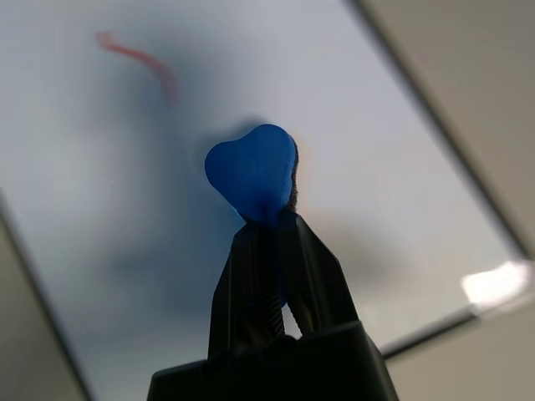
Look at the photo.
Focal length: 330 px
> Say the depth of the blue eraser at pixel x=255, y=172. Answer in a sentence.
Seen from the camera, the blue eraser at pixel x=255, y=172 lies at a depth of 13.6 centimetres.
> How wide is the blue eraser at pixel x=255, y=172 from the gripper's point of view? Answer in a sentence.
The width of the blue eraser at pixel x=255, y=172 is 3.7 centimetres.
